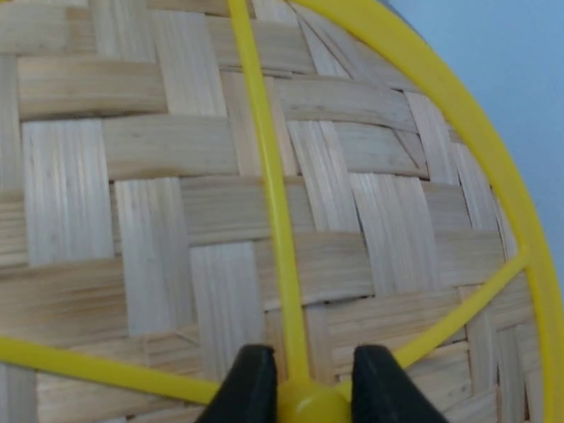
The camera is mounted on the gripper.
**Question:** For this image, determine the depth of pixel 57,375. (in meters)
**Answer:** 0.109 m or so.

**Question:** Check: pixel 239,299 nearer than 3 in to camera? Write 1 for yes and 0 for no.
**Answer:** 0

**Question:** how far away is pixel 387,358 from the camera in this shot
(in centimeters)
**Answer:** Around 10.8 cm.

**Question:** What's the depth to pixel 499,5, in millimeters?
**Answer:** Close to 276 mm.

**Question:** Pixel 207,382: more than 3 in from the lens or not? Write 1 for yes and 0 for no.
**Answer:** 1

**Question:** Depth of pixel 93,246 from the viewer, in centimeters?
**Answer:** Close to 11.7 cm.

